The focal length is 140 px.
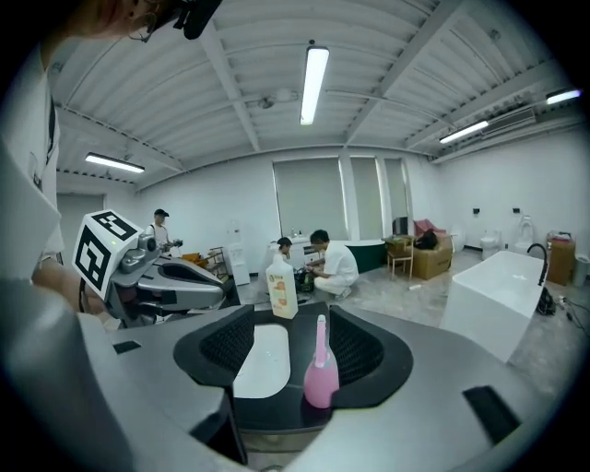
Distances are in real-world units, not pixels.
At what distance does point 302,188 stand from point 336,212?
0.915 m

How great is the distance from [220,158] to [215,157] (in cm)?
13.4

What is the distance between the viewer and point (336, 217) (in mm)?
3002

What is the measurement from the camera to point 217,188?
2677mm

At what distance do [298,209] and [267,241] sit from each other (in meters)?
0.935

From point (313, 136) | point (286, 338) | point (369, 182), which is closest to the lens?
point (286, 338)

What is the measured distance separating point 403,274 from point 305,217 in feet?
7.170

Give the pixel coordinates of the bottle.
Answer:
(321,377)

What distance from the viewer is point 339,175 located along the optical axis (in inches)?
113.67

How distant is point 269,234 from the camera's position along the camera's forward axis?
2875 mm

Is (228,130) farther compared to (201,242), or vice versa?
(201,242)

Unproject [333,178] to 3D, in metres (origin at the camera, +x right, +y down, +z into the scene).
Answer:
(0.849, -1.264, 2.886)

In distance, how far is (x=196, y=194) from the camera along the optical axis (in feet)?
8.707

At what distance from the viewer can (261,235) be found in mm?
2864

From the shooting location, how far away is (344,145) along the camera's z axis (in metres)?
2.527

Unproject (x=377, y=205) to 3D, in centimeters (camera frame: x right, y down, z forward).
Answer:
(196.0, -72.4, 298.1)

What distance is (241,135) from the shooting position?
2090 millimetres

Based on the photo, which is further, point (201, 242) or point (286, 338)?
point (201, 242)
